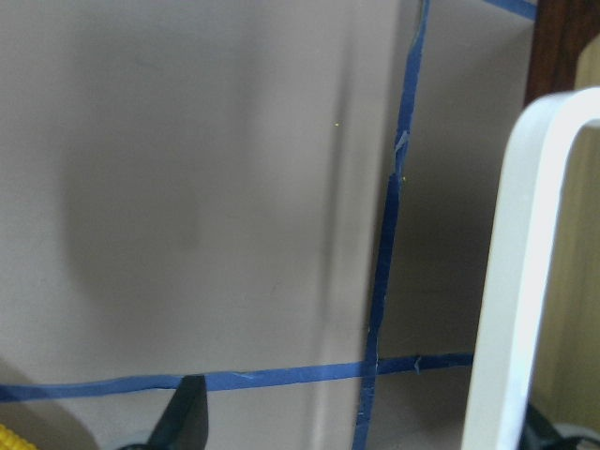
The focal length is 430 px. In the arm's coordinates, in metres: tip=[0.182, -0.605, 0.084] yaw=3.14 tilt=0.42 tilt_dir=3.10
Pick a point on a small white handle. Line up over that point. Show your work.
Small white handle: pixel (511, 281)
Where the gripper would land: (258, 310)
Error right in the image ≈ 0.020 m
Error up in the image ≈ 0.048 m
Image right, in the arm's axes = (cos(yaw), sin(yaw)) = (cos(3.14), sin(3.14)) = (-1.000, 0.002)
Image up, in the arm's axes = (-sin(yaw), cos(yaw)) = (-0.002, -1.000)
Move = error right × image right + error up × image up = 0.020 × (-1.000, 0.002) + 0.048 × (-0.002, -1.000) = (-0.020, -0.048) m
Goal = tip + move = (0.182, -0.605) + (-0.020, -0.048) = (0.162, -0.653) m
Length of the move = √((-0.020)² + (-0.048)²) = 0.052 m
Lined up to begin with (within 0.02 m)? 0.052 ≥ 0.02, so no
